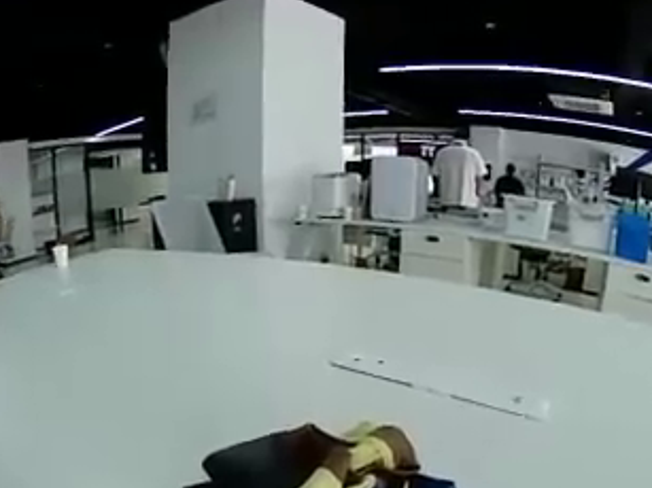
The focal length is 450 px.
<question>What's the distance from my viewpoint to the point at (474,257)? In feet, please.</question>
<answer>~8.1 feet.</answer>
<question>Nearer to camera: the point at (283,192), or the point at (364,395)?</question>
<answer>The point at (364,395).</answer>
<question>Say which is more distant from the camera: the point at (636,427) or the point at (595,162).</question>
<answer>The point at (595,162).</answer>
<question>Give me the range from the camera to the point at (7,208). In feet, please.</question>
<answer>~17.3 feet.</answer>
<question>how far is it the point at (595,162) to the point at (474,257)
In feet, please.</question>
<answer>~15.1 feet.</answer>
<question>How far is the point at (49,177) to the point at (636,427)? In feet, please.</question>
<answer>~23.5 feet.</answer>
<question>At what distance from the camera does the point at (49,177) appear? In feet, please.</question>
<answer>~19.1 feet.</answer>
